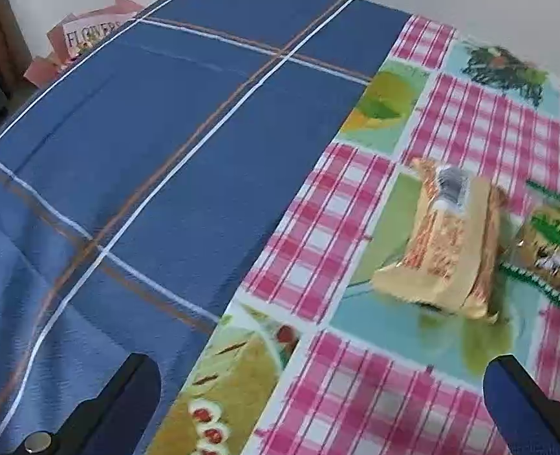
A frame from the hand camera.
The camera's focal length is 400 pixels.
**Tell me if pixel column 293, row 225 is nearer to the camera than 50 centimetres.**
yes

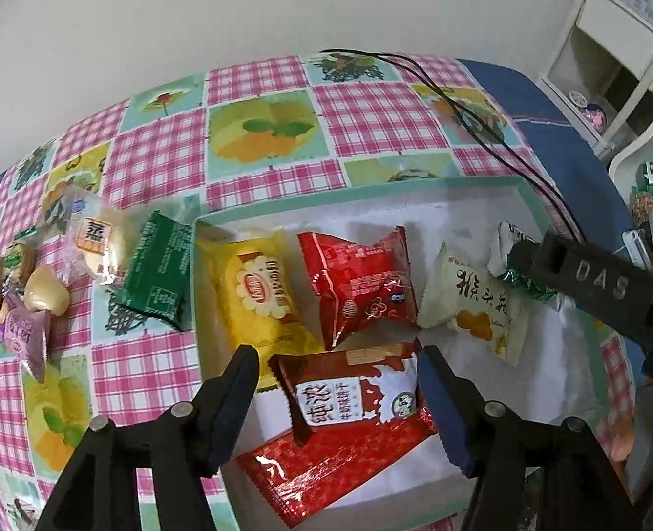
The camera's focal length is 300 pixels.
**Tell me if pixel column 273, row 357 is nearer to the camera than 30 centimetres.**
yes

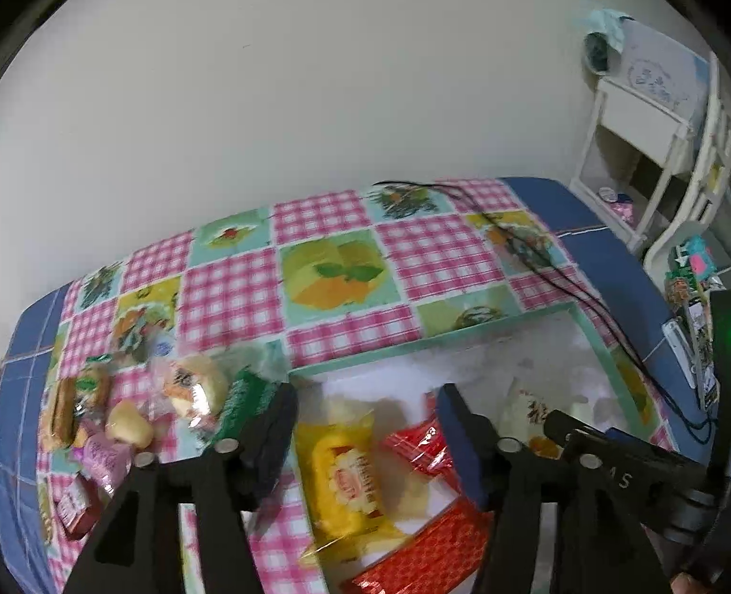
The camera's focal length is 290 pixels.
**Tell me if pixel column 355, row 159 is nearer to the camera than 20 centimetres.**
no

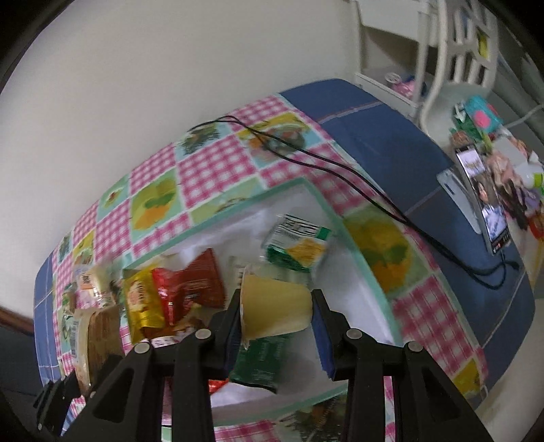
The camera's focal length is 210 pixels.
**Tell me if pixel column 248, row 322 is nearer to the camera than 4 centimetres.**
no

